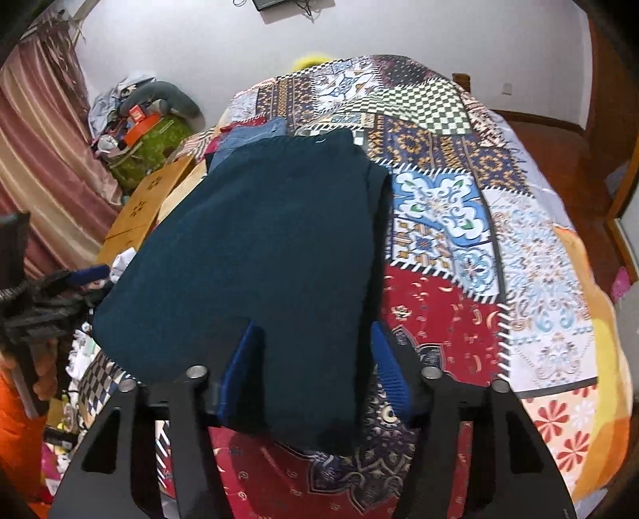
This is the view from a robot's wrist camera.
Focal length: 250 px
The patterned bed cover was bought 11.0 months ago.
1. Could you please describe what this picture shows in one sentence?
A two-jawed gripper reaches over a dark folded garment lying on a bed with a colorful patchwork-patterned cover, with a curtain and assorted clutter to the left.
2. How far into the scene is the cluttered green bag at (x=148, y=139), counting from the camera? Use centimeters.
114.8
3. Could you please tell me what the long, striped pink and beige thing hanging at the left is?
It is a curtain.
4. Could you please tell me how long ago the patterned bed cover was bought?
11.0 months ago
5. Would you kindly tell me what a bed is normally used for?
A bed is normally used for sleeping or resting.
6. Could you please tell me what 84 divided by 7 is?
It is 12.
